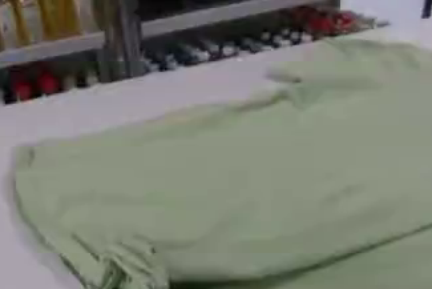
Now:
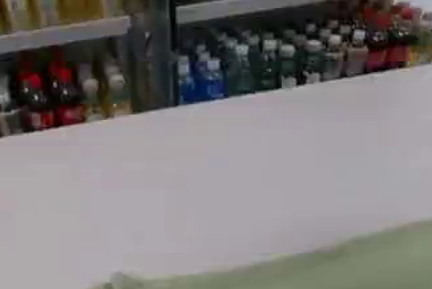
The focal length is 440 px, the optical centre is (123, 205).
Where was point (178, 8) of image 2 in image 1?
[144, 23]
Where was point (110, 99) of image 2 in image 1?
hidden
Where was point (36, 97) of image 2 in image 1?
hidden
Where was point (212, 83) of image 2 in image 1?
hidden
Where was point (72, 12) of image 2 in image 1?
[54, 31]
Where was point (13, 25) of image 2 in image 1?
[5, 45]
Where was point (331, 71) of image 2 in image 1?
hidden
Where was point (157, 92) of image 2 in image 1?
hidden
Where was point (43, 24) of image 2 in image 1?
[30, 42]
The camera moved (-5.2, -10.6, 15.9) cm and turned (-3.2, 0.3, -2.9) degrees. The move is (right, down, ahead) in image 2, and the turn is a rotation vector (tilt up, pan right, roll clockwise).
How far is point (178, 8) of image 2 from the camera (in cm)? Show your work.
Same point in image 1: (144, 23)
Lens distortion: small
With the camera's turn undone = (144, 23) rotated by (3.2, -0.3, 2.9) degrees = (152, -5)
Parallax in x = 152 - 178 = -26 px
Pixels from centre = 152 - 123 = 29 px
Depth = (focal length · move right - pixels from centre · move ahead) / parallax = (440 · (-5.2) - 29 · 15.9) / (-26) = (-2288 - 461.1) / (-26) = -2749.1 / (-26) = 105.7 cm
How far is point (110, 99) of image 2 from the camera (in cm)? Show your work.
Same point in image 1: hidden, so can't triangulate
Depth by eye ≈ 115.3 cm
